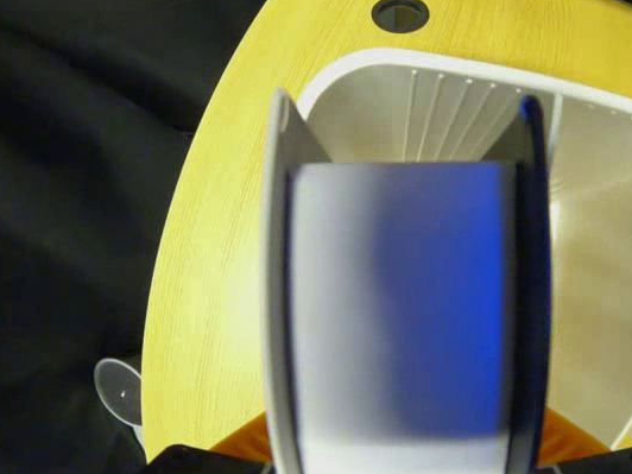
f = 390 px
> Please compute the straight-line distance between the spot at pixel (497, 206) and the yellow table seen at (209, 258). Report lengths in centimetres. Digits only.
29.6
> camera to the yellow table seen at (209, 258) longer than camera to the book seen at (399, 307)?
yes
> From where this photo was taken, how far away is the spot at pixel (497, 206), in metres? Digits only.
0.071
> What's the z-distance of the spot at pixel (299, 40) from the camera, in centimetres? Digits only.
32.8
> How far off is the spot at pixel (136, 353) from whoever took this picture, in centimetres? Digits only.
97.0
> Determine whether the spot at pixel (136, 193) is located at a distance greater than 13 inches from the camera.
yes
